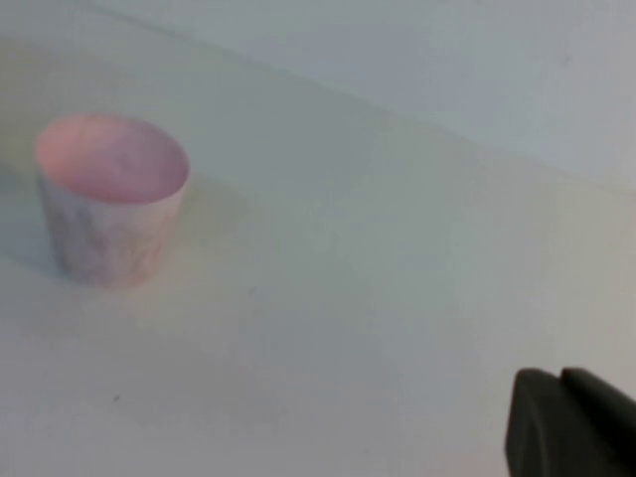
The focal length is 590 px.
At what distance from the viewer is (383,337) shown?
15.92 inches

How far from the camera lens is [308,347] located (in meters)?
0.378

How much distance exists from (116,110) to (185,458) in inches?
11.77

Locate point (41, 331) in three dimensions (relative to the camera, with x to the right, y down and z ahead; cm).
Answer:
(-14.7, 4.2, 32.7)

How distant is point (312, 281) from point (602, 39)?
0.374 m

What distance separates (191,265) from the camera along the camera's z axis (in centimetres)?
39.4

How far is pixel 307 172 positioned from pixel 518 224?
205 mm

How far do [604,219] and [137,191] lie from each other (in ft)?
1.553

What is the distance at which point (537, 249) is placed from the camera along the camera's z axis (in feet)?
1.760

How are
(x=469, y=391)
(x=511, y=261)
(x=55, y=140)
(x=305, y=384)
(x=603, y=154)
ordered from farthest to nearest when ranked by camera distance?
(x=603, y=154), (x=511, y=261), (x=469, y=391), (x=305, y=384), (x=55, y=140)

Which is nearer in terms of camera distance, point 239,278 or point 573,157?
point 239,278

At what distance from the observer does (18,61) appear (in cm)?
49.0

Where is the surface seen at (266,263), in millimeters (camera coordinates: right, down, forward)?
(-32, 7, 417)

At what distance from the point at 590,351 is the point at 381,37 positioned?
33.9 centimetres

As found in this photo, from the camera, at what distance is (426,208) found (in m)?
0.528

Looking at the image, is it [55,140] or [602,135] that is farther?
[602,135]

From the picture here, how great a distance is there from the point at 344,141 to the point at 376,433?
0.984 feet

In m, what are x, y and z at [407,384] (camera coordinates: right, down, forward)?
(0.061, 0.083, 0.384)

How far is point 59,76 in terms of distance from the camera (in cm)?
49.3

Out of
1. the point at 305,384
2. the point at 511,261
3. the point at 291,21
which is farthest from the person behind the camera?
the point at 291,21

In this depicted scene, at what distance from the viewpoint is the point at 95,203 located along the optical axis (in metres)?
0.290

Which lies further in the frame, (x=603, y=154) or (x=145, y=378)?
(x=603, y=154)

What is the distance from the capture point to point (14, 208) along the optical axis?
1.245 ft
